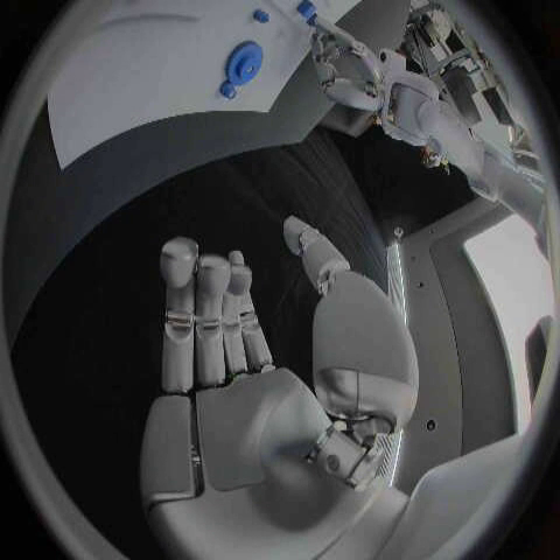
Q1. Would you say the point at (267, 133) lies more than 20 centimeters from where the camera is?
A1. yep

Q2. The point at (179, 123) and the point at (355, 114): which is further from the camera? Tell me briefly.
A2. The point at (355, 114) is deeper.

Q3. Give me the range from the camera to the point at (205, 155). Tell me briefly.
A3. The depth is 27.8 centimeters.

Q4. Quick one: the point at (159, 166) or the point at (354, 120), which is farther out from the camera? Tell me briefly.
A4. The point at (354, 120) is the farther one.

Q5. For the log: distance between the point at (142, 197) and the point at (355, 114)? Tell me briefly.
A5. Straight line: 148.4 centimeters.

Q6. Distance of the point at (142, 197) from the lens? Tell me briefly.
A6. 20.5 centimeters.

Q7. Not the pixel distance, the real one: how far is the point at (205, 155) from the point at (354, 120)? Tell me briefly.
A7. I'd say 134.5 centimeters.

